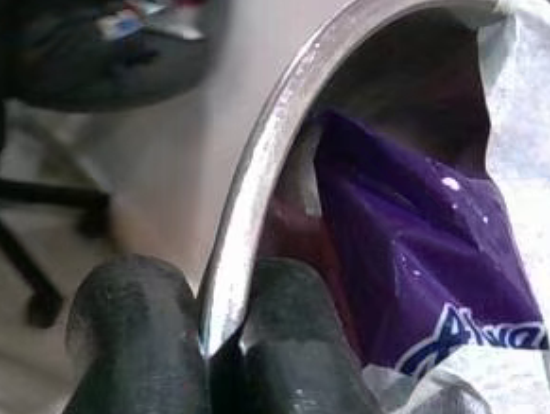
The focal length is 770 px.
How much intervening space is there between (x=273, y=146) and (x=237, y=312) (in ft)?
0.085

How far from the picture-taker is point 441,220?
0.123m

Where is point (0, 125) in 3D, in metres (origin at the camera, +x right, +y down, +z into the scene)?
(-0.328, -0.098, 0.885)

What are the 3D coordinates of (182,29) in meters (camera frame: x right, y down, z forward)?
(-0.140, -0.264, 1.151)

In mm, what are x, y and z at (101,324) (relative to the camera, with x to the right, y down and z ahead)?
(-18, 12, 76)

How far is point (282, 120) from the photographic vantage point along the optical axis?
10.4cm

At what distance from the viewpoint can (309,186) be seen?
131 mm

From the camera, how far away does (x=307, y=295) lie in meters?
0.087

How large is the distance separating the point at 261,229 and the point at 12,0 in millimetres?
829

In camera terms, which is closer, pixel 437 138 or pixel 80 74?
pixel 437 138

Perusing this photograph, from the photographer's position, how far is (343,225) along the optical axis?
12.6cm

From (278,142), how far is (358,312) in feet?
0.102

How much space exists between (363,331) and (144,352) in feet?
0.176

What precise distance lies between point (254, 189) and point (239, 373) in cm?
2.8

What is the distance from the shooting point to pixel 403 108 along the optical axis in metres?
0.148

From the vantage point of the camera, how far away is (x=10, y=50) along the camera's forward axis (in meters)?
0.855

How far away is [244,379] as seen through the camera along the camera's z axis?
0.074m

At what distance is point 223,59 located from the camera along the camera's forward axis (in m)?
1.263

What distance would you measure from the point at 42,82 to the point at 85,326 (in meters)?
0.861
